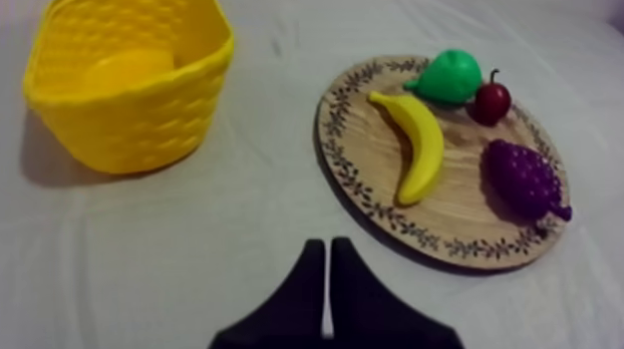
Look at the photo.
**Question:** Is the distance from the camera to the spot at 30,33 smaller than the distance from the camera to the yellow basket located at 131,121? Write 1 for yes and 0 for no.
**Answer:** 0

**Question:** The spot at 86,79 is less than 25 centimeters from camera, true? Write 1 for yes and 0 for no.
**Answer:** 0

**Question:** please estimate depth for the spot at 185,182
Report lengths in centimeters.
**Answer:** Depth: 35.3 centimeters.

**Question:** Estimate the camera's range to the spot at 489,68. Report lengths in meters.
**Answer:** It's about 0.569 meters away.

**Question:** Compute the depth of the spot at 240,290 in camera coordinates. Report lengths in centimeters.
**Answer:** The depth is 29.8 centimeters.

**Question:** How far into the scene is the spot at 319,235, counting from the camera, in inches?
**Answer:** Estimated at 13.4 inches.

